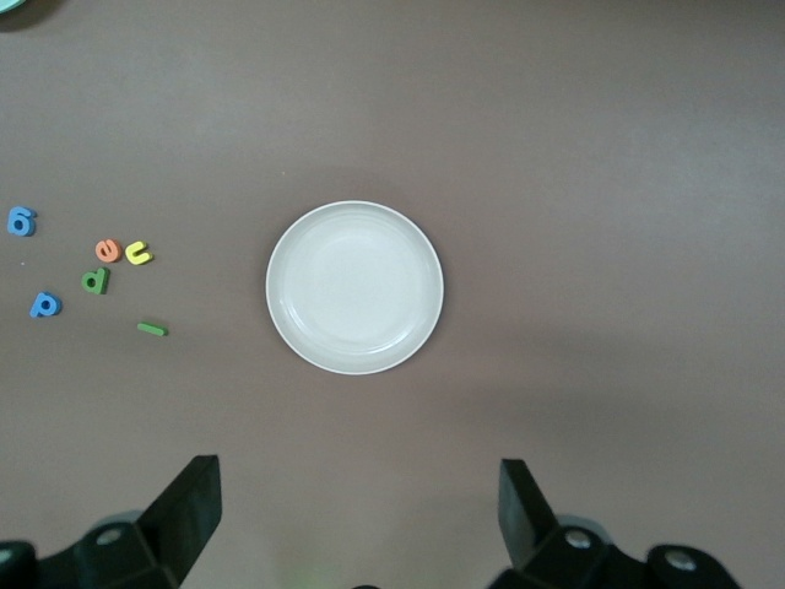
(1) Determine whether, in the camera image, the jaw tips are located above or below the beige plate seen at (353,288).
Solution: below
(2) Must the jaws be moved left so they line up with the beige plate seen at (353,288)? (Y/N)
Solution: Y
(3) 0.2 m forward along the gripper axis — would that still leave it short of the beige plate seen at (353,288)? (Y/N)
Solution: Y
